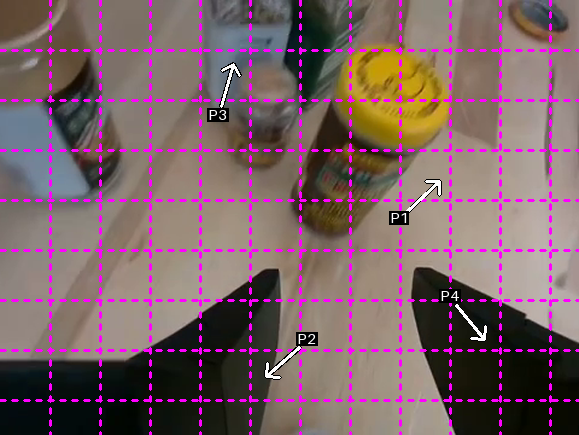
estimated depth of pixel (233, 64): 24.2 cm
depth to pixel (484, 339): 6.7 cm
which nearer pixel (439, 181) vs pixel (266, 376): pixel (266, 376)
